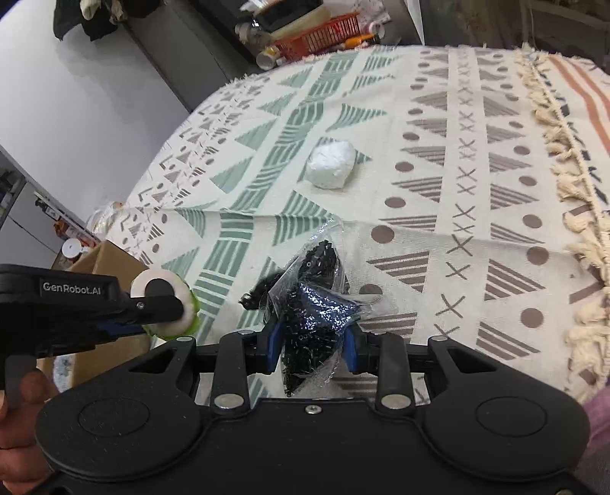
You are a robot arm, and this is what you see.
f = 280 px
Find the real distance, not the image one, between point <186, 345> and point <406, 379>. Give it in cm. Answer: Around 6.7cm.
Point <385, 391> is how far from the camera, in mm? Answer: Estimated at 61mm.
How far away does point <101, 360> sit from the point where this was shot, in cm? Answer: Estimated at 20.9cm.
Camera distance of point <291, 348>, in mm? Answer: I'd say 129mm.
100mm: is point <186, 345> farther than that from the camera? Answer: no
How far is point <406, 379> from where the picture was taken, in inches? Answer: Roughly 2.6in.
